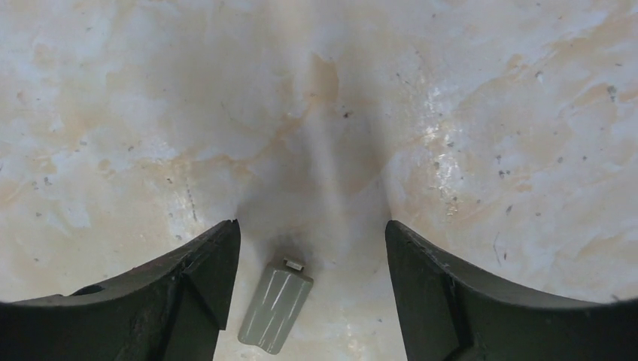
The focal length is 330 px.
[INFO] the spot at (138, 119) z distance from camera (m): 0.144
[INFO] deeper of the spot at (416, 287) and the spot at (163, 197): spot at (163, 197)
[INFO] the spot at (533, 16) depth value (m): 0.125
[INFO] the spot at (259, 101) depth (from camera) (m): 0.139
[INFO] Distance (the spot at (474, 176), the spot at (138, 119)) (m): 0.151
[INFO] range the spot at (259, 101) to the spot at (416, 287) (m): 0.095
